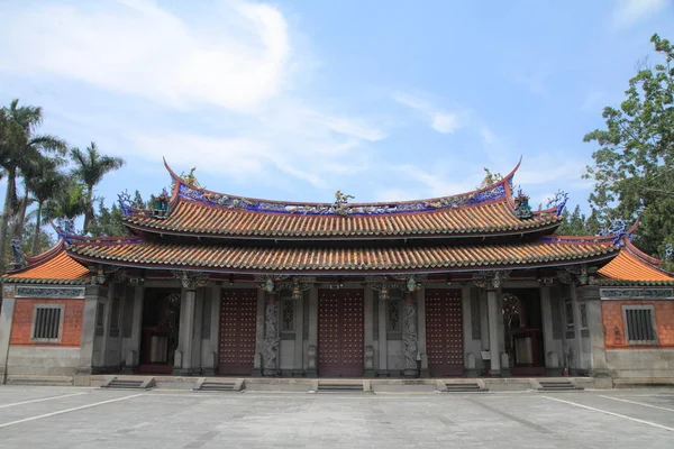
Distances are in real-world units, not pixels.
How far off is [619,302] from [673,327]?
1857 mm

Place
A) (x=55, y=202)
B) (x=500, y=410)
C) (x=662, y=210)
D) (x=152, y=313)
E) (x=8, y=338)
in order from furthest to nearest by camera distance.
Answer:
(x=55, y=202) → (x=662, y=210) → (x=152, y=313) → (x=8, y=338) → (x=500, y=410)

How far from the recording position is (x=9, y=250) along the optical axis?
44.9 meters

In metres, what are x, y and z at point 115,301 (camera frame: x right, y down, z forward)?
(-7.69, 2.67, 17.97)

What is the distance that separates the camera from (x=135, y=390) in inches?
605

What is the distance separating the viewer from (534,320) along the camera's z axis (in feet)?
63.3

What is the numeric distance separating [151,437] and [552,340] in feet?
47.5

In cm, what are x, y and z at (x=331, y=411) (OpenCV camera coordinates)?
(-11, 402, 1114)

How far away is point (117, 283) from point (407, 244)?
1037 cm

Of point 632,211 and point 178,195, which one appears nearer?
point 178,195

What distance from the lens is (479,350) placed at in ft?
59.8

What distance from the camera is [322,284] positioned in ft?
61.8

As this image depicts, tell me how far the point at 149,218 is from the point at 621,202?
80.0 feet

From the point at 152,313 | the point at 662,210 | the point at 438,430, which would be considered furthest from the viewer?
the point at 662,210

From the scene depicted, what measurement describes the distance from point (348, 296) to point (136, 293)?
7.70 metres

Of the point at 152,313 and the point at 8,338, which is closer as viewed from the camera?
the point at 8,338

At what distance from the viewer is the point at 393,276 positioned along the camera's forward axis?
17500 mm

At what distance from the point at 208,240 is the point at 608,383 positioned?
14.0 meters

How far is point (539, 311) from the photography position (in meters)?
19.0

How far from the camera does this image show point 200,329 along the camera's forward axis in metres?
18.6

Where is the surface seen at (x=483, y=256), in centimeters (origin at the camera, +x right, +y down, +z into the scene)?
(490, 107, 1731)

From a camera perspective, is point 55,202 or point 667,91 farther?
point 55,202

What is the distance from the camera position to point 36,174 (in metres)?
33.2
